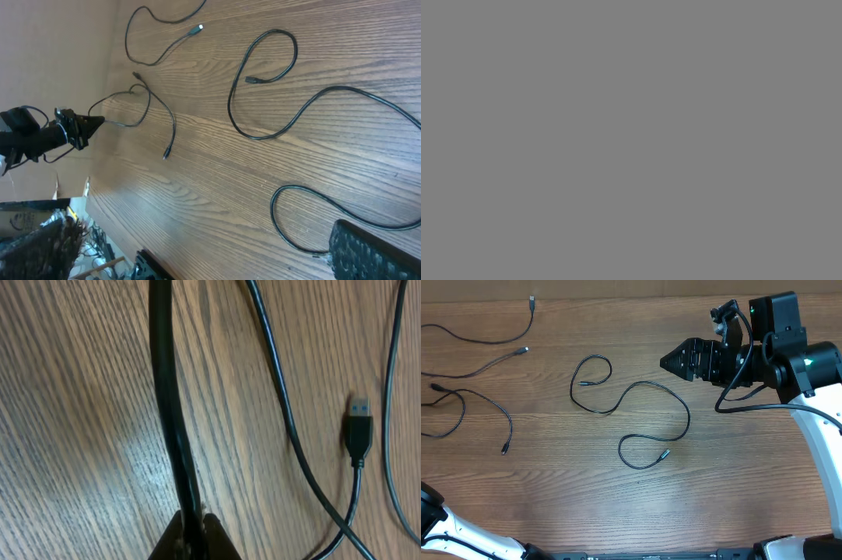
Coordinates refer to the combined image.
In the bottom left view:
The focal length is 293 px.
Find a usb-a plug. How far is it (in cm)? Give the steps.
Location: (360, 429)
Edges: (359, 396), (359, 461)
Size in pixels = 461 − 396 = 65 px
Real size ≈ 4.7 cm
Distance from the camera = focal length × real size / size in pixels = 293 × 4.7 / 65 = 21.2 cm
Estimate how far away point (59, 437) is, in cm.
13.5
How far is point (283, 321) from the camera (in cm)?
17.4
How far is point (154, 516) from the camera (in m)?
0.16
